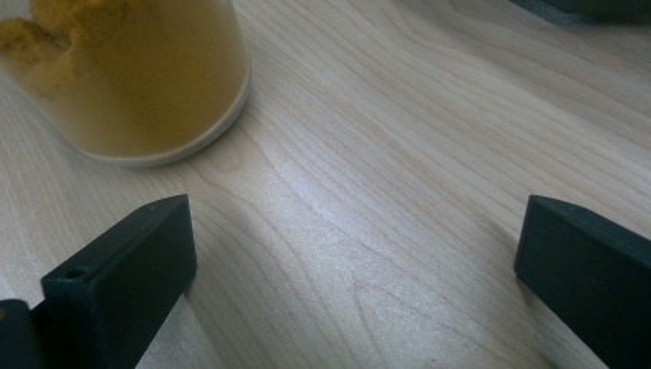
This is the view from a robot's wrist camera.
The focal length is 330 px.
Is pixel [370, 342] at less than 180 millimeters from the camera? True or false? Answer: True
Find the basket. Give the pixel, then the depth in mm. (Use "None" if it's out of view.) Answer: None
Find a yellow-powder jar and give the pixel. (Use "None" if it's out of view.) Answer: [131, 79]
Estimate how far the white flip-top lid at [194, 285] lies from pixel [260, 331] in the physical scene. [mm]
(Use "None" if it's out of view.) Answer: None
